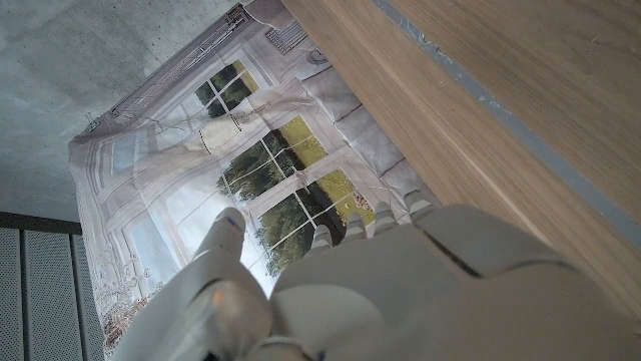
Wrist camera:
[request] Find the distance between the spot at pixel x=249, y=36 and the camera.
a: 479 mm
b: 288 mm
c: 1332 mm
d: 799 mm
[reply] d
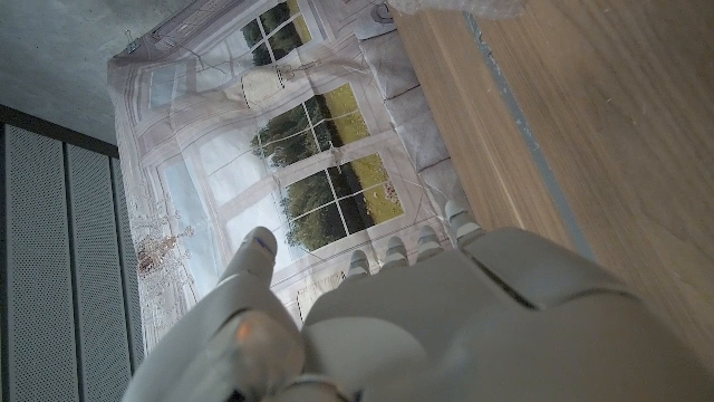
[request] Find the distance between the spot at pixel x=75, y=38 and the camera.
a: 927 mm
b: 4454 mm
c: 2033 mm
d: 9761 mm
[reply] a
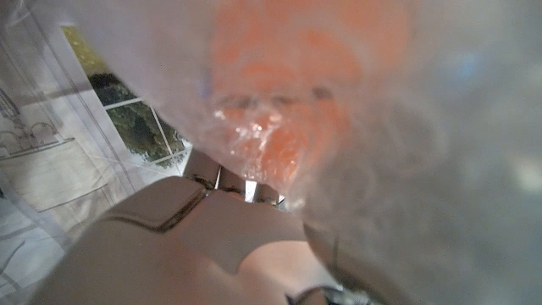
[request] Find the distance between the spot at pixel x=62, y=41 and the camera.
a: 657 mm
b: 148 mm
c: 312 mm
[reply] c
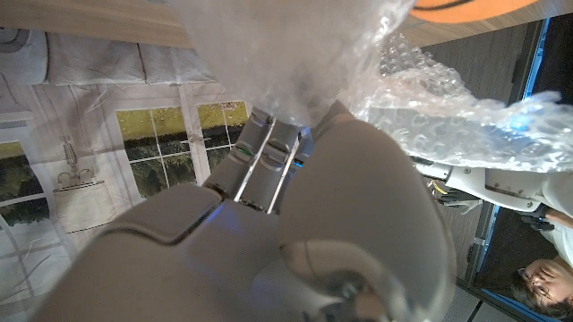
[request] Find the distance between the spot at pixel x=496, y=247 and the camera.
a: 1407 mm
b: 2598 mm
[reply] a
